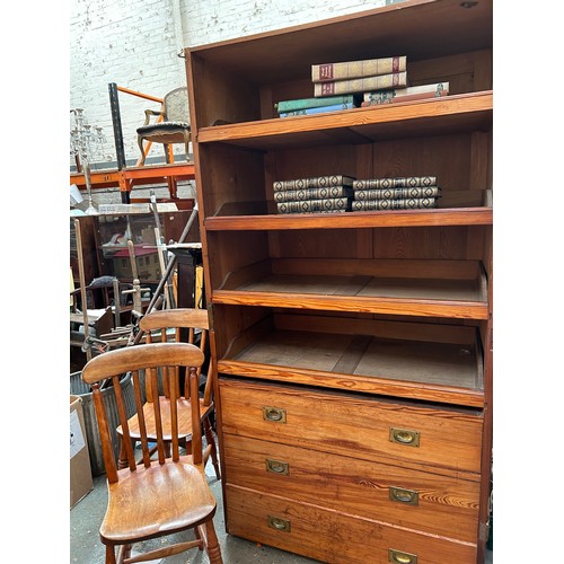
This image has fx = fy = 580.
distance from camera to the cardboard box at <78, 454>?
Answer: approximately 246 cm
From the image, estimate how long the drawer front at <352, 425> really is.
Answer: approximately 86 cm
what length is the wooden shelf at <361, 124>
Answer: approximately 93 cm
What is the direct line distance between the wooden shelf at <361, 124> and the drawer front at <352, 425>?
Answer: approximately 97 cm
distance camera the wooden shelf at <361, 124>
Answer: approximately 176 cm
